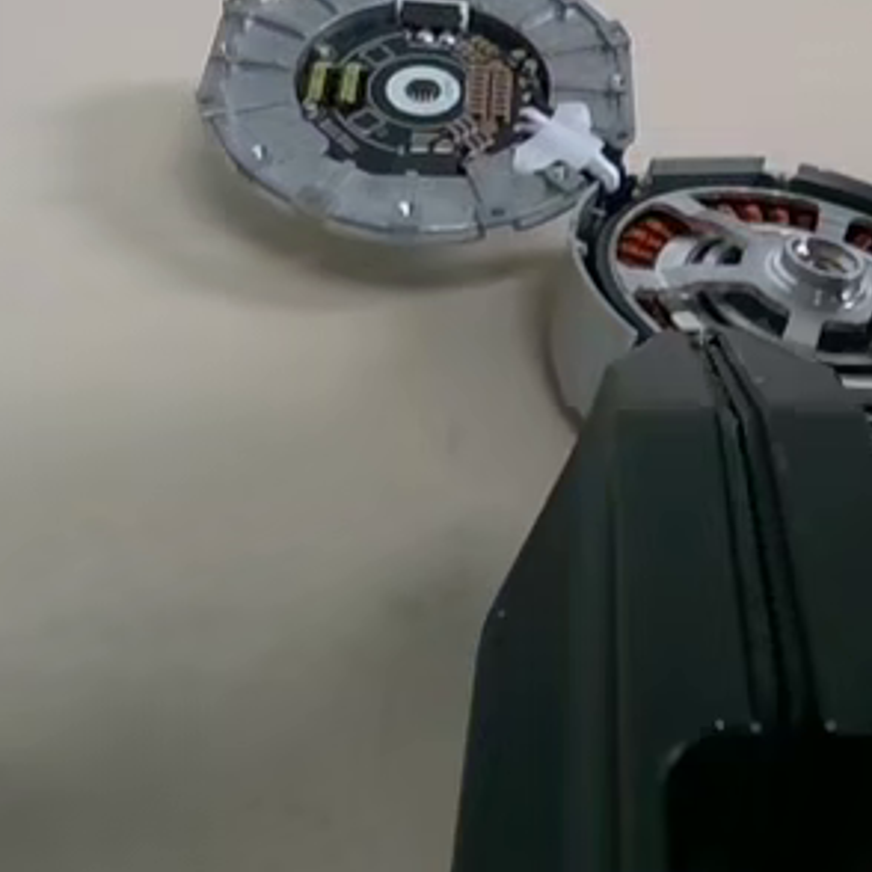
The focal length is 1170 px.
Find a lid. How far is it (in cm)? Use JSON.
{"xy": [378, 87], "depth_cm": 24.2}
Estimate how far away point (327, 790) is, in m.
0.141
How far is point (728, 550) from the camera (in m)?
0.066
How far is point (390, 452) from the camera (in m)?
0.194
